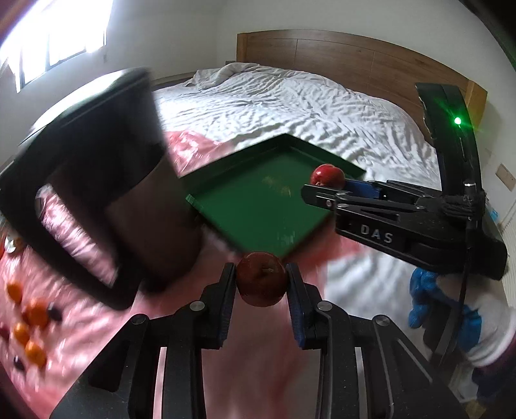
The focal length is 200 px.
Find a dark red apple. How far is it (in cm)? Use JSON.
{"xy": [261, 279], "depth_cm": 9.8}
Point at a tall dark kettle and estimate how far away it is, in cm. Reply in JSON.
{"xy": [106, 200], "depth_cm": 11.5}
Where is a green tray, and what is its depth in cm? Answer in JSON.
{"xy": [258, 206], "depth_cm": 32.3}
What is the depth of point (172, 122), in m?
0.567
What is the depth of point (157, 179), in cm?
15.2
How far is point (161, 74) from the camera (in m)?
1.372
